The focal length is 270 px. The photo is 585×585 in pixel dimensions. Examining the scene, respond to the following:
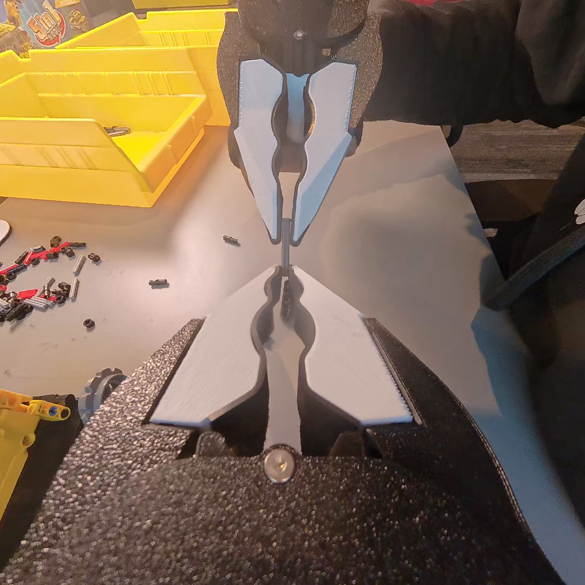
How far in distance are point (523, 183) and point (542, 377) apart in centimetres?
36.8

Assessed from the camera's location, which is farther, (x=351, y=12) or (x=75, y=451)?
(x=351, y=12)

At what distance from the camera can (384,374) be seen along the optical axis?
0.249ft

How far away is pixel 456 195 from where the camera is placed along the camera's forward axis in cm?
31.1

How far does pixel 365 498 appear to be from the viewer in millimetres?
47

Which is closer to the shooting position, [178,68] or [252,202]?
[252,202]

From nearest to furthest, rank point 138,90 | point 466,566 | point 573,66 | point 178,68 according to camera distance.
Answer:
point 466,566
point 573,66
point 178,68
point 138,90

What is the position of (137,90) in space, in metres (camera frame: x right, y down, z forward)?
(-0.228, -0.298, 0.392)

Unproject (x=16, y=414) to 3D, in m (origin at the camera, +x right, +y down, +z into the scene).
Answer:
(-0.145, 0.064, 0.137)

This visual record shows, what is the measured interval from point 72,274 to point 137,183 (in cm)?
11.6

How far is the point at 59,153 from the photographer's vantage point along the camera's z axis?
10.61 inches

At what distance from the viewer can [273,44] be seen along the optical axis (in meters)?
0.151

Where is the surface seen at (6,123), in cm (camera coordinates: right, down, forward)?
(-26.7, -15.8, 24.7)

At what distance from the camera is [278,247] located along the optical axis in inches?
10.88

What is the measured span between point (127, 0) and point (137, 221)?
0.827 metres

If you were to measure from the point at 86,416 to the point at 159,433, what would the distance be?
137 millimetres

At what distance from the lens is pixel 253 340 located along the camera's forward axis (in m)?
0.087

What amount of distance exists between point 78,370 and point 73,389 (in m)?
0.015

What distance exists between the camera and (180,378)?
7.3cm

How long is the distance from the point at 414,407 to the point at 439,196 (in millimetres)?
312

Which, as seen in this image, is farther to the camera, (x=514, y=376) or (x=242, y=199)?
(x=242, y=199)

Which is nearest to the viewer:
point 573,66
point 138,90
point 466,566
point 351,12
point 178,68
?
point 466,566

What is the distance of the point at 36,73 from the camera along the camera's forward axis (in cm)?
39.6
